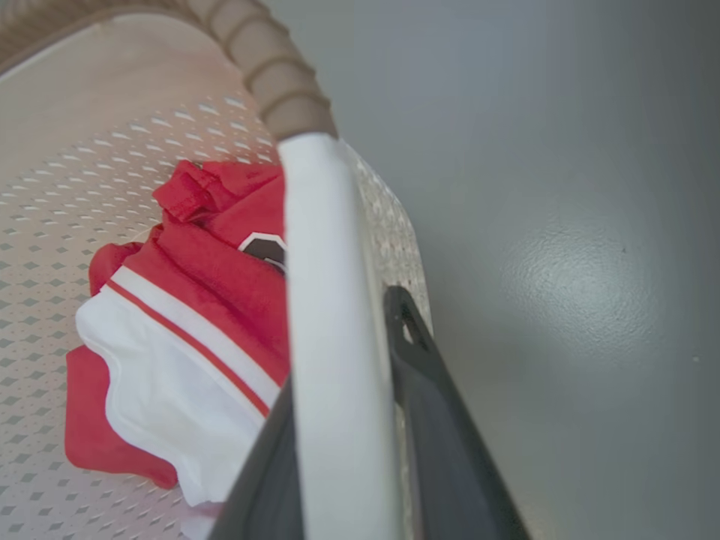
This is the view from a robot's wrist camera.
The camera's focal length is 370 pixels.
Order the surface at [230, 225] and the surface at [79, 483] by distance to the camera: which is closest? surface at [230, 225]
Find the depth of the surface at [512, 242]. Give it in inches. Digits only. 8.3
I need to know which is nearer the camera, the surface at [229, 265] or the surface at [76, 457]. surface at [229, 265]
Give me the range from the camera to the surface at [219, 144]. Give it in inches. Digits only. 7.0
